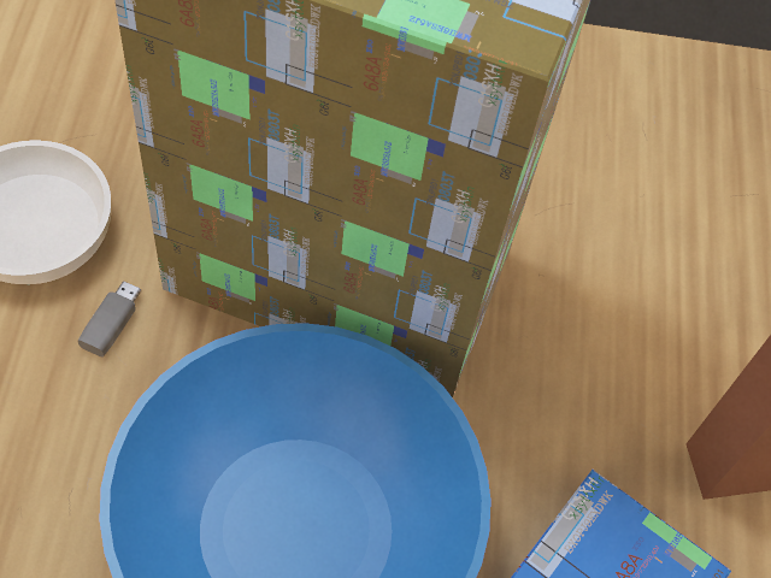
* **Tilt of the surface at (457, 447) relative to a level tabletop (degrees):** 67
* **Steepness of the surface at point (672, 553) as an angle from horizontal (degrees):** 0
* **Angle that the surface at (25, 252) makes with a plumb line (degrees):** 90
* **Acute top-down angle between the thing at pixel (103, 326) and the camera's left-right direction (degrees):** 66
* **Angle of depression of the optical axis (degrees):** 59
